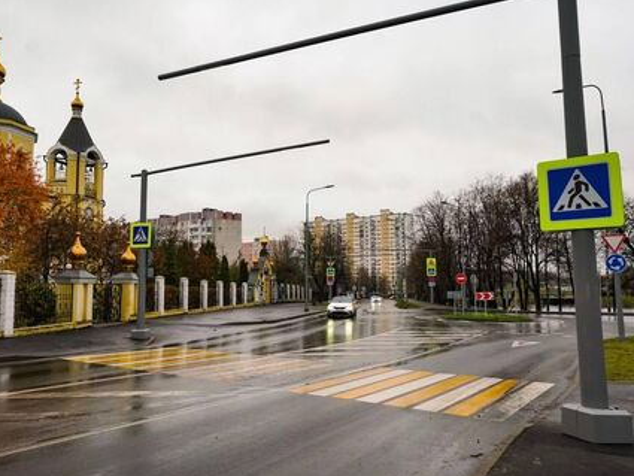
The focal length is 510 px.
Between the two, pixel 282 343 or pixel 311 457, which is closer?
pixel 311 457

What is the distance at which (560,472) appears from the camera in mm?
4538

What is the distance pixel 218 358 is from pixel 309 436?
26.6 feet

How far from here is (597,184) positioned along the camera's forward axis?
5.86 meters

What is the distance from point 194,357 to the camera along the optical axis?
14.0 metres

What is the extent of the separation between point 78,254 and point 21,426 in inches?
794

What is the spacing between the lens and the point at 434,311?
160 feet

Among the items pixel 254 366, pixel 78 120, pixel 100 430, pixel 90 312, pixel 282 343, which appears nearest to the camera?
pixel 100 430

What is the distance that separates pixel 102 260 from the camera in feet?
113

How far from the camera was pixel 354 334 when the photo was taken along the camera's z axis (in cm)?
2155

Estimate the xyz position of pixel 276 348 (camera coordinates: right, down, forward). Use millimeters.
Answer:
(-1303, 3568, 16270)

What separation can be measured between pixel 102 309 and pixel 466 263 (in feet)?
139

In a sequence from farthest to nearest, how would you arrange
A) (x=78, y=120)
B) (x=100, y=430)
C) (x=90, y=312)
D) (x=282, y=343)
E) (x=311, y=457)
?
(x=78, y=120), (x=90, y=312), (x=282, y=343), (x=100, y=430), (x=311, y=457)

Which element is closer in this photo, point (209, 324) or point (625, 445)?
point (625, 445)

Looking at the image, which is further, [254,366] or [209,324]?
[209,324]

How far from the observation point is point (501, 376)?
1105cm

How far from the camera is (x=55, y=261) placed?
31.5 meters

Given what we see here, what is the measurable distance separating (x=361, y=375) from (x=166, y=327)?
1430 centimetres

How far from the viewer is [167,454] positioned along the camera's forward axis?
5.32 meters

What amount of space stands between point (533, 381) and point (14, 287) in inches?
658

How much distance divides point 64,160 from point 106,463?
50.1 meters

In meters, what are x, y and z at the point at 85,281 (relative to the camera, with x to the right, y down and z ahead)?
(-10.02, 1.89, 21.75)

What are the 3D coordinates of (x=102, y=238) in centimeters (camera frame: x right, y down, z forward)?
(-1440, 2, 3367)
